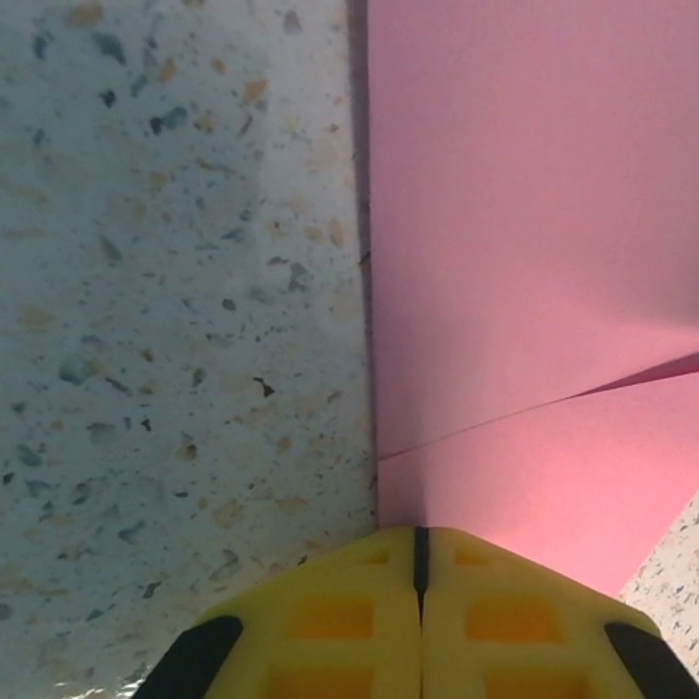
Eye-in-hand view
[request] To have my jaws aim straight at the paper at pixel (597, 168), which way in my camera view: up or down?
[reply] Nudge it up.
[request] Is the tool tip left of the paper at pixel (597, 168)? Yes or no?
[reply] Yes.
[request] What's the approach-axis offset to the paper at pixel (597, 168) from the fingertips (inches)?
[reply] That'd be 0.9 in.
